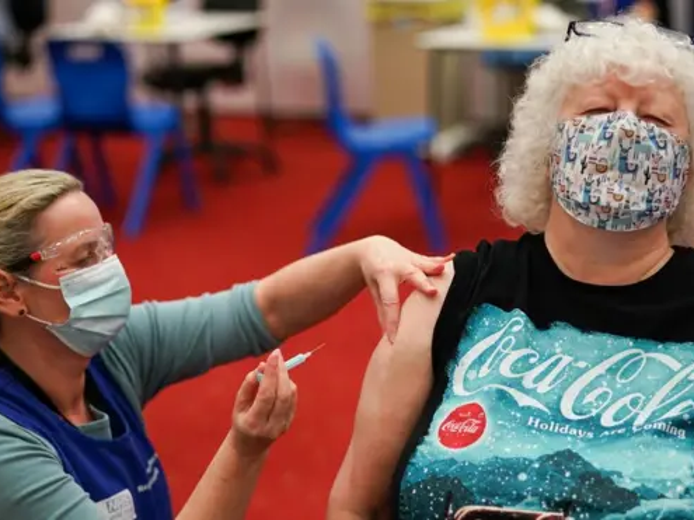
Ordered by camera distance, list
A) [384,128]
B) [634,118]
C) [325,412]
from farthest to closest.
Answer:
[384,128]
[325,412]
[634,118]

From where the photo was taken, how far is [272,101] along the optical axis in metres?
8.18

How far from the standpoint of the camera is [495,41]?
528cm

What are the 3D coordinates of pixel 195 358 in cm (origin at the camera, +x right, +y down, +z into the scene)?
(-27, 17, 193)

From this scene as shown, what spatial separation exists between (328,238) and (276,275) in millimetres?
3194

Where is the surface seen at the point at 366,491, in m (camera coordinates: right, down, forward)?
(0.03, 0.35, 1.64)

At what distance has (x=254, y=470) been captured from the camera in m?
1.46

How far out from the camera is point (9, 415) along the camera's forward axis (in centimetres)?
152

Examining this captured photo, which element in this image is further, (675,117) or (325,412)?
(325,412)

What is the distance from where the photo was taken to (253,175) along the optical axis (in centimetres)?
660

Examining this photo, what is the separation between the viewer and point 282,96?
26.7 ft

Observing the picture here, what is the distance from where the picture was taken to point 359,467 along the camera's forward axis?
5.39 ft

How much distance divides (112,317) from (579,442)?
753 millimetres

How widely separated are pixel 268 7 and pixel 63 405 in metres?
6.59

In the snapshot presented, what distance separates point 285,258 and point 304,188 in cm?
137

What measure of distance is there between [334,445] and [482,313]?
1590mm

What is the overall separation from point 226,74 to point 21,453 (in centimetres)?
514

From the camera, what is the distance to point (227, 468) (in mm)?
1447

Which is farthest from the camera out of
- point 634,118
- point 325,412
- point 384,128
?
point 384,128

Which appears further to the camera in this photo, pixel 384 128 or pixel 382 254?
pixel 384 128

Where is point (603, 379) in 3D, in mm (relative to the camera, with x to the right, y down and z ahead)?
(371, 172, 1550)

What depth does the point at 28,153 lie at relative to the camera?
587 cm

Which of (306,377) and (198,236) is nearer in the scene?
(306,377)
